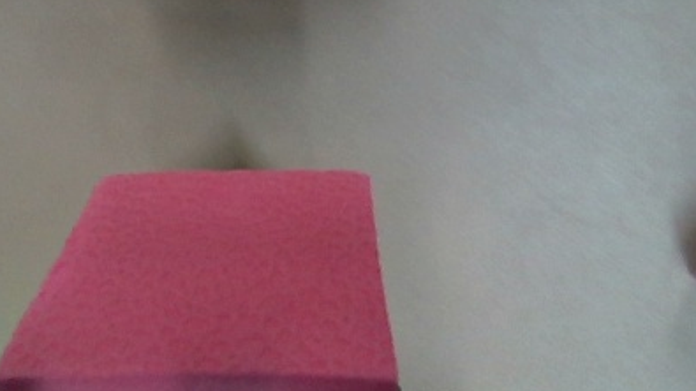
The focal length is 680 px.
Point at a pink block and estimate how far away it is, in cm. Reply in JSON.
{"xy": [196, 372], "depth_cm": 9.8}
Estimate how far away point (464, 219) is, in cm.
31.4
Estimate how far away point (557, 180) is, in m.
0.298
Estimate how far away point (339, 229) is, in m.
0.132
